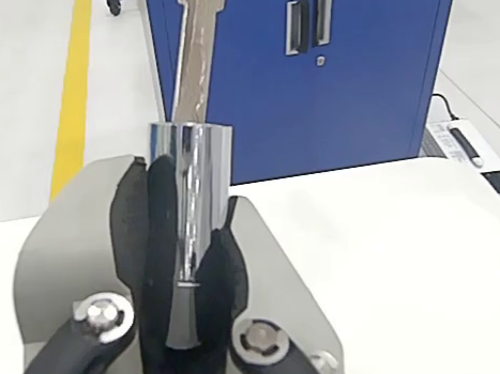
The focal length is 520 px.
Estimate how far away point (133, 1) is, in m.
2.61
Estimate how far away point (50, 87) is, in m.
2.03
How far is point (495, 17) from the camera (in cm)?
214.9
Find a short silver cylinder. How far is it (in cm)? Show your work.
Location: (195, 147)
Edge pixels: (189, 123), (189, 347)
Span in pixels = 347 - 123 = 224 px
True span ≈ 4.8 cm
Distance = focal length · true span / span in pixels = 520 · 4.8 / 224 = 11.1 cm
